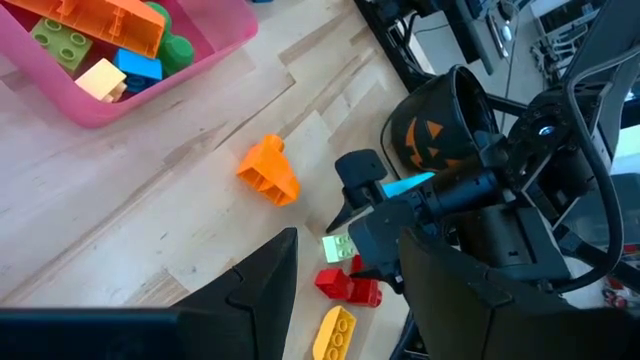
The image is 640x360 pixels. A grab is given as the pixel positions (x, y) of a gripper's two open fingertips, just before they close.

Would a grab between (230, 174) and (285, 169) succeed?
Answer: Yes

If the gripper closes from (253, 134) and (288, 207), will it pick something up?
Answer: Yes

